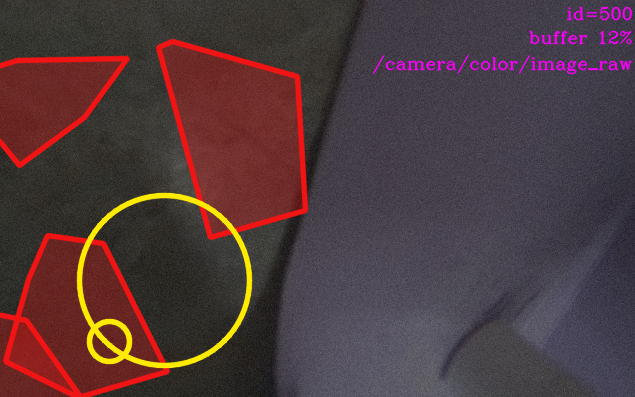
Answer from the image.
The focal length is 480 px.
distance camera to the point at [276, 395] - 0.102 m
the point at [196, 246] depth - 0.070 m
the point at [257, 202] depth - 0.072 m
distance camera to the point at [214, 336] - 0.084 m
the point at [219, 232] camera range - 0.071 m
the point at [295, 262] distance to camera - 0.083 m
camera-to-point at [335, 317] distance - 0.097 m
